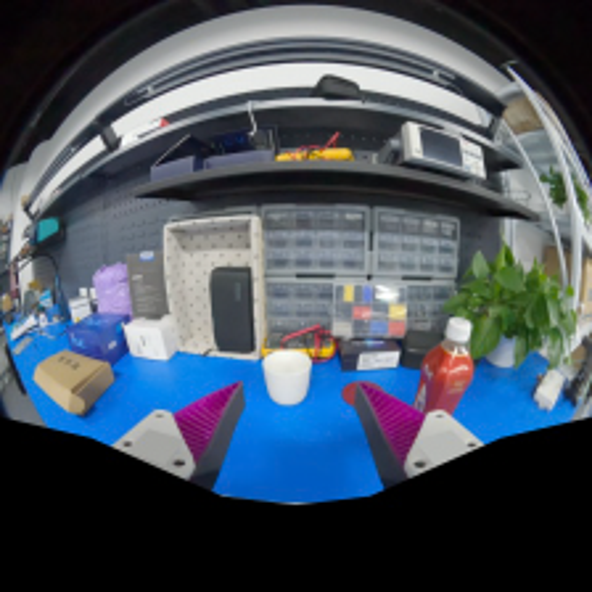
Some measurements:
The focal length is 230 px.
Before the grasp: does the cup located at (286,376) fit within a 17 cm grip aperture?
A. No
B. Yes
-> B.
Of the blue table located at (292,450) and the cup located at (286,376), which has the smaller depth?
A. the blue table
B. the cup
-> A.
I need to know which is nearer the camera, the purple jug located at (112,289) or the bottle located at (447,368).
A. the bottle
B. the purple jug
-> A.
